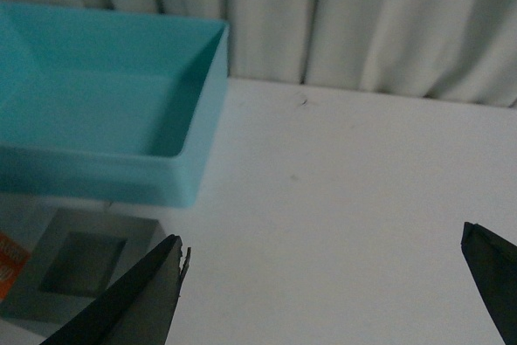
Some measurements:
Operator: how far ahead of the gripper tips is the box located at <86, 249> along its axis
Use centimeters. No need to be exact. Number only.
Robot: 14
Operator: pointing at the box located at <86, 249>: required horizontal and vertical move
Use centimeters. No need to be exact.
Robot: left 17; down 14
